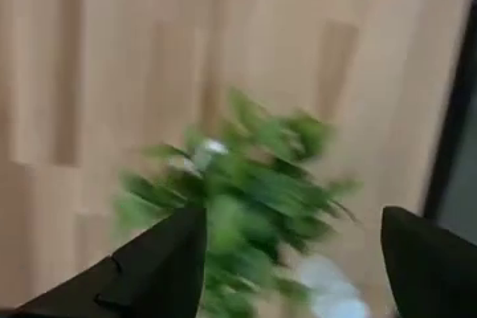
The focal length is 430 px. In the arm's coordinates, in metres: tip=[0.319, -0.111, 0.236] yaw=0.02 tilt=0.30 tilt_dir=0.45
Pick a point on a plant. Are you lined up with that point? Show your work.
Plant: at (231, 203)
Where the gripper would land: (191, 111)
Offset right in the picture ≈ 0.004 m
Offset up in the picture ≈ -0.032 m
Picture right, in the arm's axes = (cos(yaw), sin(yaw)) = (cos(0.02), sin(0.02)) = (1.000, 0.020)
Picture up, in the arm's axes = (-sin(yaw), cos(yaw)) = (-0.020, 1.000)
Move = offset right × picture right + offset up × picture up = 0.004 × (1.000, 0.020) + (-0.032) × (-0.020, 1.000) = (0.005, -0.032) m
Goal = tip + move = (0.319, -0.111) + (0.005, -0.032) = (0.324, -0.143) m
Length of the move = √(0.005² + (-0.032)²) = 0.032 m
Lined up (within 0.02 m)? 0.032 ≥ 0.02, so no
